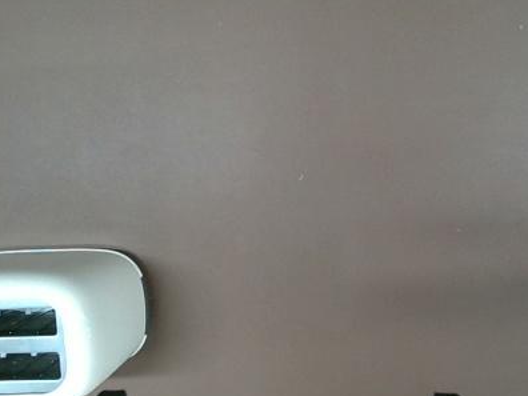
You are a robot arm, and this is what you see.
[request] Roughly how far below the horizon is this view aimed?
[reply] 84°
